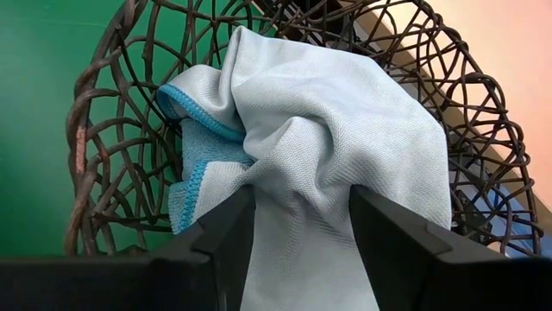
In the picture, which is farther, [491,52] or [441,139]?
[491,52]

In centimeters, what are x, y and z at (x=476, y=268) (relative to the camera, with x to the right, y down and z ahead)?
(3.5, 1.9, 4.7)

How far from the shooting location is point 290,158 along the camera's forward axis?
10.3cm

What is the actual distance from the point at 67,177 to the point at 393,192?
0.669ft

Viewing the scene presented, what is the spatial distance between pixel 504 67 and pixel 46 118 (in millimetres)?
642

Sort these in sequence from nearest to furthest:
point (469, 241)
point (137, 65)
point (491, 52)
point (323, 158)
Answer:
1. point (469, 241)
2. point (323, 158)
3. point (137, 65)
4. point (491, 52)

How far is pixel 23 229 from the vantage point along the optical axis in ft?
0.559

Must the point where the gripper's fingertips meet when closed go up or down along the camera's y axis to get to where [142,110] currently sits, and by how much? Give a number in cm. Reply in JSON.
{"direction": "up", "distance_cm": 5.5}

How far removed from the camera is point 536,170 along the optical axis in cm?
40.5

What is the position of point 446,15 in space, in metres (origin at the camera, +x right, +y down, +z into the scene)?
(0.283, -0.233, 0.458)

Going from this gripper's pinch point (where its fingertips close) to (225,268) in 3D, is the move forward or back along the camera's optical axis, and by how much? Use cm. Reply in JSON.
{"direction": "back", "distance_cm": 4.5}

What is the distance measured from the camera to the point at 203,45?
26.4 cm

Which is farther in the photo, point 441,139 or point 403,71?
point 403,71

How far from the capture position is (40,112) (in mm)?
196

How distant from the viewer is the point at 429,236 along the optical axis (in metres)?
0.065

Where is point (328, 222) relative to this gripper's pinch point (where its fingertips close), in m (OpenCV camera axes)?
(0.011, 0.008, 0.004)

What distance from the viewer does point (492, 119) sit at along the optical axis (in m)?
0.258

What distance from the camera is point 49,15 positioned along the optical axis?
22.0 cm

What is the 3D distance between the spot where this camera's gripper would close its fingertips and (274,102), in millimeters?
46

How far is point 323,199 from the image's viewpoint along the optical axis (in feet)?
0.353

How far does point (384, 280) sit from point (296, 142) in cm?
5.4

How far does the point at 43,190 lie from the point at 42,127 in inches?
1.80

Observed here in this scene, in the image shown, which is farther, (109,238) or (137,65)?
(137,65)

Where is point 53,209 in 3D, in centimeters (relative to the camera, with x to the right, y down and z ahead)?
(-14.4, 3.5, 17.9)

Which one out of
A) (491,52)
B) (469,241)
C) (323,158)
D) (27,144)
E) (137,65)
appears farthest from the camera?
(491,52)

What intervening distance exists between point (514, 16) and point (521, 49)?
102 mm

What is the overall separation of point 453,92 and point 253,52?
205 millimetres
